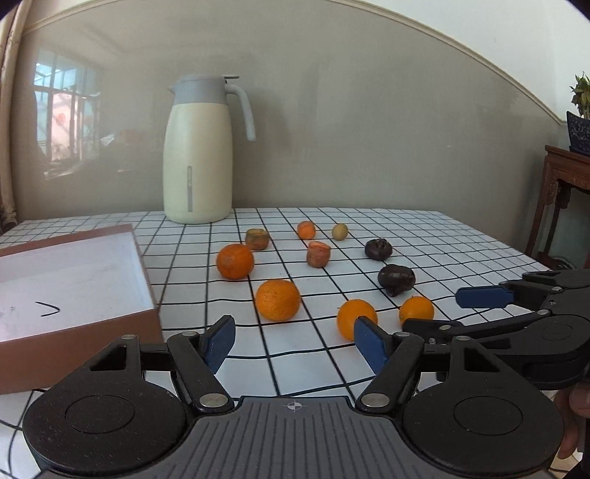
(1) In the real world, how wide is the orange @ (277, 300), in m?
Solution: ~0.039 m
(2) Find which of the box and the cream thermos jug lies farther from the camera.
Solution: the cream thermos jug
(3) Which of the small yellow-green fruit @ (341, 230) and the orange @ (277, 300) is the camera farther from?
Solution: the small yellow-green fruit
